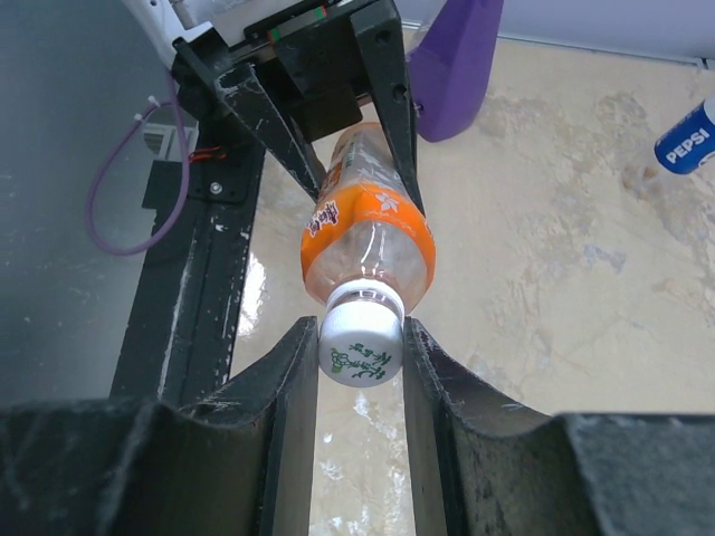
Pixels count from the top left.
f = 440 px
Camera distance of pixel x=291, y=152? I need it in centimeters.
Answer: I'd say 24.5 cm.
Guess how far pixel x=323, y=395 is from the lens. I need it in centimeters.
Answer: Estimated at 8.3 cm.
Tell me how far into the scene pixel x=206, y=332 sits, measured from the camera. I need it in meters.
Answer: Maybe 0.467 m.
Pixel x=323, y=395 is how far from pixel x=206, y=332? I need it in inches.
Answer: Straight line: 16.5 in.
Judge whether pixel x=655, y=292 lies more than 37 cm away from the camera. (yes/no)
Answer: yes
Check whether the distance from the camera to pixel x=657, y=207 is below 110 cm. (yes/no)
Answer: yes
